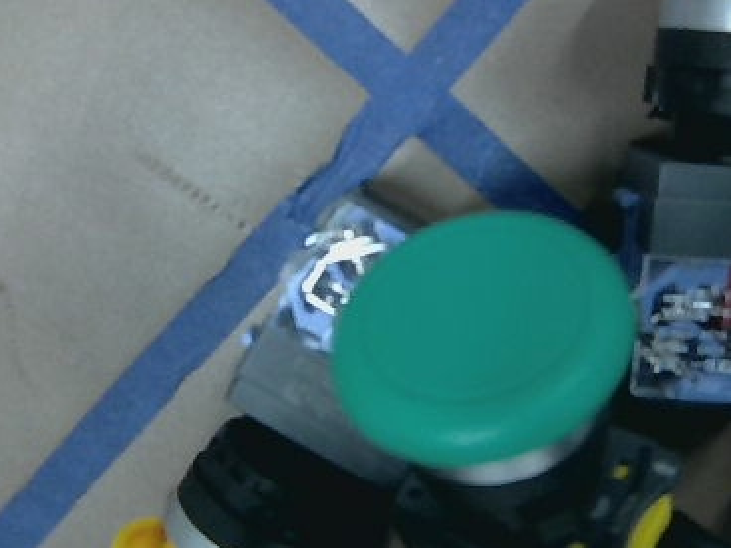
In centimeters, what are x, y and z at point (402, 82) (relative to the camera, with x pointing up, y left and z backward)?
(3.5, -0.7, -16.8)

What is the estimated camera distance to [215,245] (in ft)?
0.577

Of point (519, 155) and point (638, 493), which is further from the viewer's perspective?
point (519, 155)

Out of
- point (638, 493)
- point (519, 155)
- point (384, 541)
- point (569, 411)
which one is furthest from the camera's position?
point (519, 155)

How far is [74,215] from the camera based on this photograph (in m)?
0.176

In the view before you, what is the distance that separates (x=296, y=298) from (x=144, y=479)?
0.202 feet

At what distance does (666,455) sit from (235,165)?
0.303ft

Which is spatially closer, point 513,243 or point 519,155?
point 513,243

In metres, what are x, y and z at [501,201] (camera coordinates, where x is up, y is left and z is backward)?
(0.014, -0.025, -0.171)

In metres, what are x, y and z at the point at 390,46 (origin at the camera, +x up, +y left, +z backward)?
(0.042, -0.004, -0.166)

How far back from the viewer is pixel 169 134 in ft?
0.565

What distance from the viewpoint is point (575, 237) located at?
0.382 feet

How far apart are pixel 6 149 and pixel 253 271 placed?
0.165 feet

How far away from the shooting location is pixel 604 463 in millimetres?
126

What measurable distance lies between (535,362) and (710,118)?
6.1 cm

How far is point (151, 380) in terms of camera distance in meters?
0.182

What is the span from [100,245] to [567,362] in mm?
104

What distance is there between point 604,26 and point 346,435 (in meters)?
0.086

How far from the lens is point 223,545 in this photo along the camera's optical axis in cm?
14.7

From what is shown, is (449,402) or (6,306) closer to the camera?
(449,402)

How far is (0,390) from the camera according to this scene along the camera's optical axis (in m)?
0.184

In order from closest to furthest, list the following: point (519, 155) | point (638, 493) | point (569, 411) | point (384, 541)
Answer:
point (569, 411) < point (638, 493) < point (384, 541) < point (519, 155)

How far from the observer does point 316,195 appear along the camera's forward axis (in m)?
0.173
